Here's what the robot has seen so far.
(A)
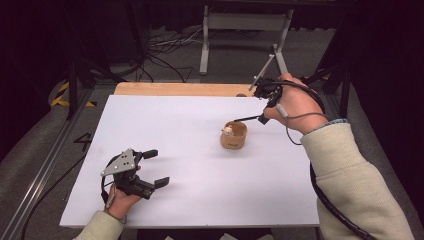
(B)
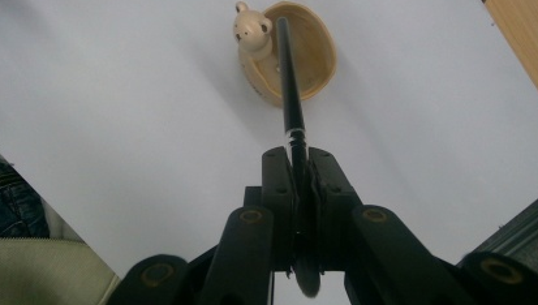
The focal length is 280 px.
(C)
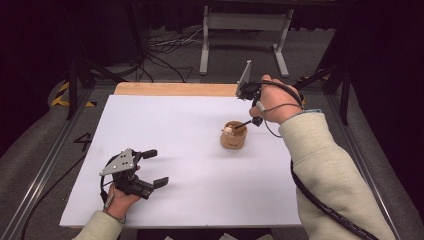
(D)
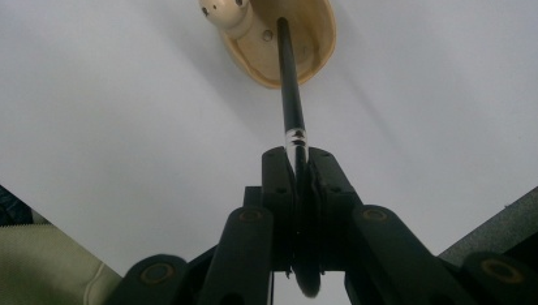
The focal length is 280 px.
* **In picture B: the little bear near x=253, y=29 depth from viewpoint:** 20 cm
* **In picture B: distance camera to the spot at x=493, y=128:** 32 cm
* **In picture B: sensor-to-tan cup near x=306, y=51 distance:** 28 cm
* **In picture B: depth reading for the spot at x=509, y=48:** 32 cm
